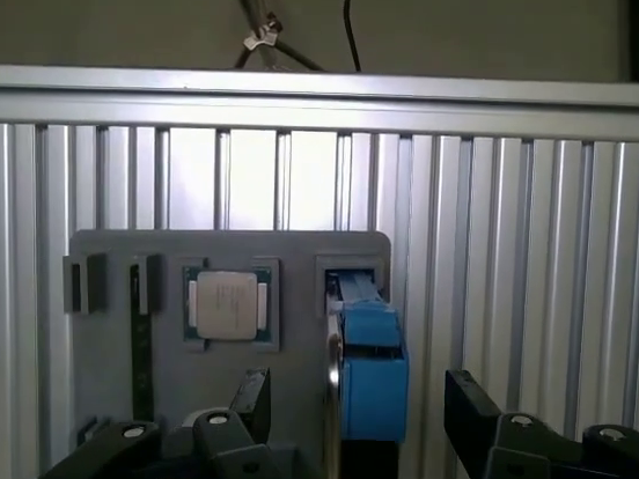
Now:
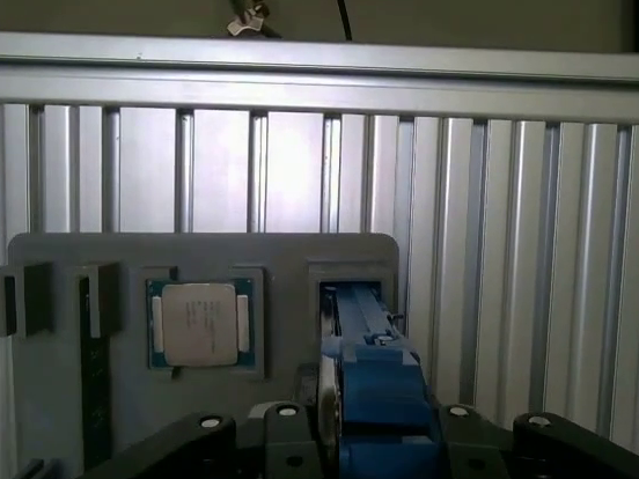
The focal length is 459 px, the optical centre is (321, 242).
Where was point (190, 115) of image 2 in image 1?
[226, 133]
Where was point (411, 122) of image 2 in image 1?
[409, 138]
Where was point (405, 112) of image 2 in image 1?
[404, 131]
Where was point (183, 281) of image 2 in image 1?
[214, 269]
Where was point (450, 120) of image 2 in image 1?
[442, 138]
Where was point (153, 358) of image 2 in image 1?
[188, 331]
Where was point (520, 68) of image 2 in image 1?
[499, 94]
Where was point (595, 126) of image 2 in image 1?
[563, 142]
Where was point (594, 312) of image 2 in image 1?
[566, 301]
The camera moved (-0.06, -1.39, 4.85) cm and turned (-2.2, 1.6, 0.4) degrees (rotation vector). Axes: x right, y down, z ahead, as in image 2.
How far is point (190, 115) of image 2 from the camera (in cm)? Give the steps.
Same point in image 1: (226, 133)
Lens distortion: small
With the camera's turn undone = (226, 133) rotated by (2.2, -1.6, -0.4) degrees = (211, 114)
Parallax in x = 211 - 190 = 21 px
Pixels from centre = 211 - 321 = -110 px
Depth = (focal length * move right - pixels from centre * move ahead) / parallax = (459 * (-0.06) - (-110) * 4.85) / 21 = (-27.54 - (-533.5)) / 21 = 505.96 / 21 = 24.1 cm
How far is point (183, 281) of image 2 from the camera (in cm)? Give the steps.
Same point in image 1: (214, 269)
Lens distortion: small
With the camera's turn undone = (214, 269) rotated by (2.2, -1.6, -0.4) degrees = (201, 252)
Parallax in y = 252 - 281 = -29 px
Pixels from centre = 252 - 242 = 10 px
Depth = (focal length * move down - pixels from centre * move ahead) / parallax = (459 * (-1.39) - 10 * 4.85) / (-29) = (-638.01 - 48.5) / (-29) = -686.51 / (-29) = 23.7 cm
